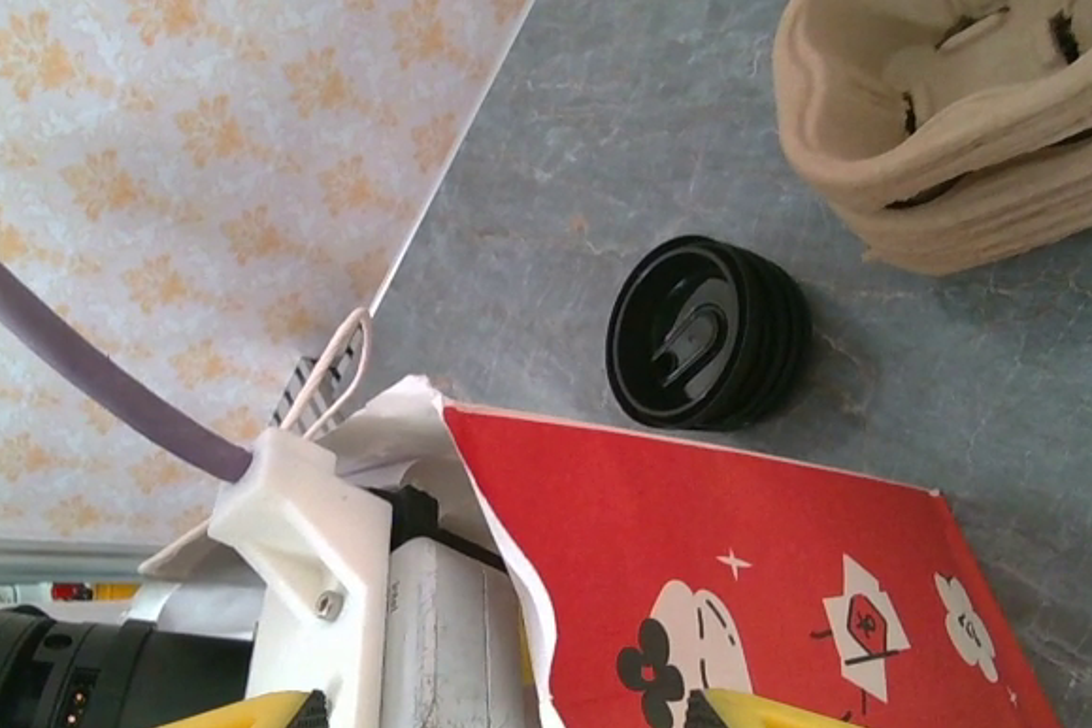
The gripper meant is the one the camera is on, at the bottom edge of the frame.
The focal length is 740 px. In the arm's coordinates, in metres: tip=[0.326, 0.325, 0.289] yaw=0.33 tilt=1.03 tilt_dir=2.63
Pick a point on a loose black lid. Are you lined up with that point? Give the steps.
Loose black lid: at (706, 340)
Going straight down, the gripper lands at: (1052, 657)
Offset right in the picture ~ -0.098 m
Offset up in the picture ~ 0.138 m
Picture right, in the arm's axes = (cos(yaw), sin(yaw)) = (cos(0.33), sin(0.33)) = (0.946, 0.324)
Picture up, in the arm's axes = (-sin(yaw), cos(yaw)) = (-0.324, 0.946)
Move = offset right * picture right + offset up * picture up = -0.098 * (0.946, 0.324) + 0.138 * (-0.324, 0.946) = (-0.137, 0.099) m
Goal = tip + move = (0.326, 0.325) + (-0.137, 0.099) = (0.189, 0.424) m
Length of the move = sqrt((-0.137)**2 + 0.099**2) = 0.169 m
Lined up (within 0.02 m)? 0.169 >= 0.02, so no
